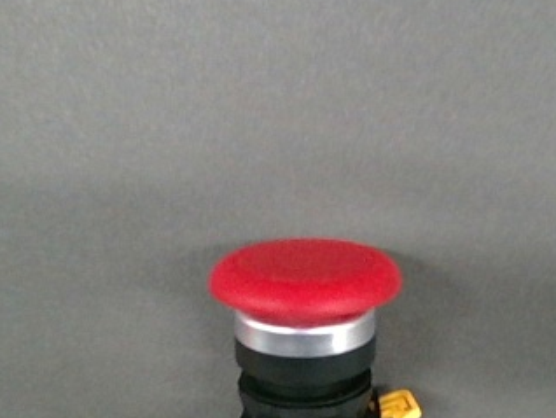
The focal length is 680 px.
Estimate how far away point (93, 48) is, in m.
0.154
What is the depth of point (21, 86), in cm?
15.7
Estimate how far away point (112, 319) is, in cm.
16.7
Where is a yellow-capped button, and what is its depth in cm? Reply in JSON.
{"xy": [403, 411], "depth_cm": 16.0}
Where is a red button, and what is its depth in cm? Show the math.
Location: (285, 280)
Edge pixels: (210, 282), (399, 282)
Size in pixels = 399 - 210 = 189 px
Real size ≈ 4.0 cm
Distance from the camera = focal length · real size / size in pixels = 680 · 4.0 / 189 = 14.4 cm
